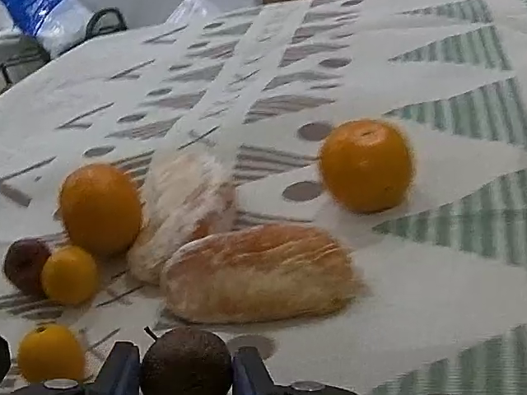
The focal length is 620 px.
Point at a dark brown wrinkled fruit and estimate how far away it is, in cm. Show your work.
Pixel: (23, 263)
Endpoints: (21, 291), (30, 238)
Size in pixels = sqrt((30 - 21)**2 + (291 - 238)**2) = 54 px
Physical size ~ 2.4 cm
Depth = focal length * physical size / size in pixels = 620 * 2.4 / 54 = 27.6 cm
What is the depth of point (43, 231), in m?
0.32
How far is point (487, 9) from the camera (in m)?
0.39
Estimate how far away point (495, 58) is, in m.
0.32
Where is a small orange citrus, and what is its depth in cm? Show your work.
Pixel: (366, 160)
Endpoints: (319, 166), (413, 166)
Size in pixels = 413 - 319 = 94 px
Physical size ~ 3.8 cm
Depth = focal length * physical size / size in pixels = 620 * 3.8 / 94 = 25.1 cm
